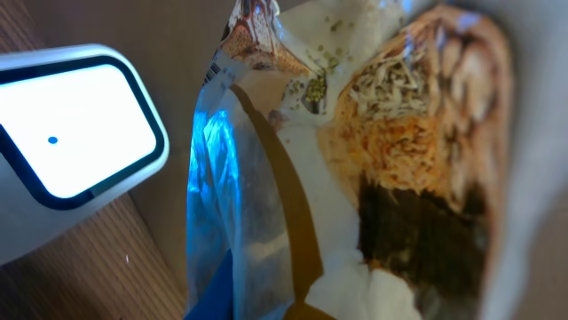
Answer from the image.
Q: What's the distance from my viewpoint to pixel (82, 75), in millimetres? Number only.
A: 160
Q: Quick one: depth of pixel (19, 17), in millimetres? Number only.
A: 217
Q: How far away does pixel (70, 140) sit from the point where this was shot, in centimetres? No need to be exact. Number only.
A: 15
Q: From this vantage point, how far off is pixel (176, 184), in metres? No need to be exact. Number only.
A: 0.28
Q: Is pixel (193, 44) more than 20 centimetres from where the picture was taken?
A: Yes.
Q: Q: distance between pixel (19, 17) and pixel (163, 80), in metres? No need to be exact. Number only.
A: 0.11
